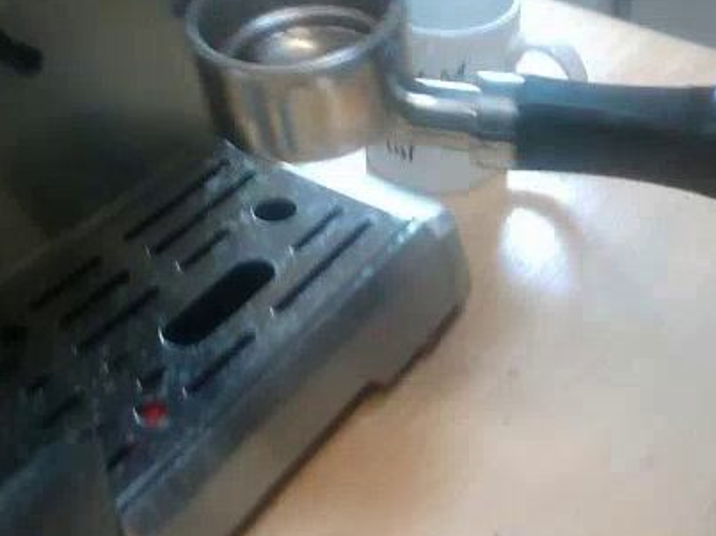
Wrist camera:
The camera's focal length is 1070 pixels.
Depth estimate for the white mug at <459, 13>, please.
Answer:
about 57.4 cm
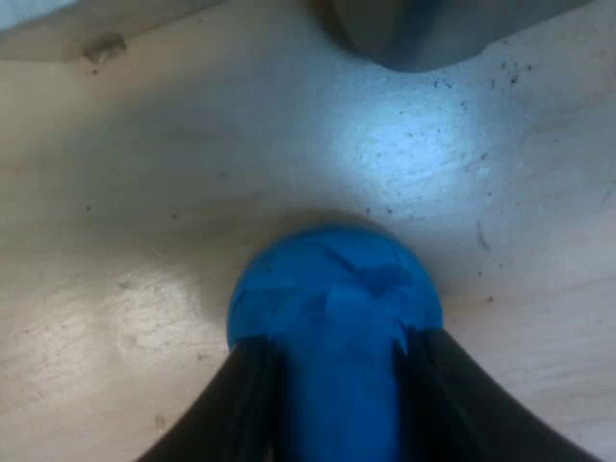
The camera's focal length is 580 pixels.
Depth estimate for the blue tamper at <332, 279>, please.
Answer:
about 11.7 cm
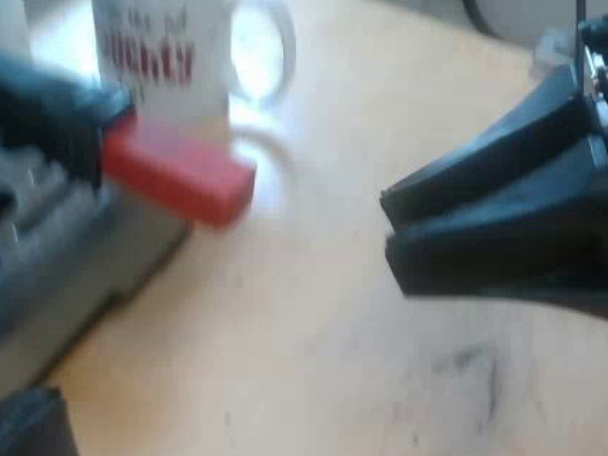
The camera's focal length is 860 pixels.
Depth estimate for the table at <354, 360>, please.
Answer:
about 41.9 cm
